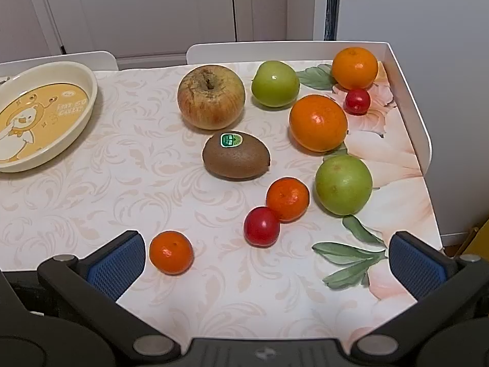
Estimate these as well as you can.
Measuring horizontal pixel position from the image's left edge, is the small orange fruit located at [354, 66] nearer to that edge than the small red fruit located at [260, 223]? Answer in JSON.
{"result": "no"}
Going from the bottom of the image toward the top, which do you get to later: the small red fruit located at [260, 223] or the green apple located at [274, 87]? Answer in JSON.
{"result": "the green apple"}
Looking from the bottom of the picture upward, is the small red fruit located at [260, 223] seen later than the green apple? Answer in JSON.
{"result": "no"}
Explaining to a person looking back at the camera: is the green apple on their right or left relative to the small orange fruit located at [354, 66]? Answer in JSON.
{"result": "right"}
